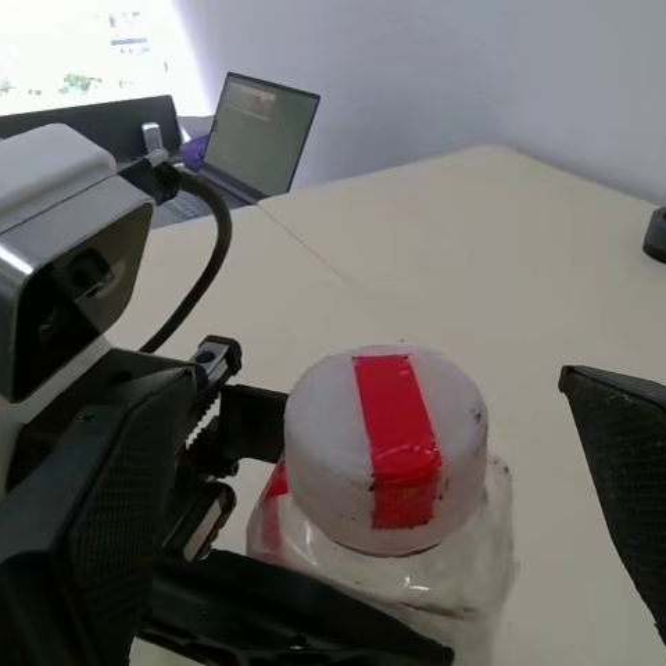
Grasp planning: width of the white ribbed cap? Measure in centimetres.
3.3
What depth would a depth sensor at the camera report for the bottle? Measure in centimetres.
8.4
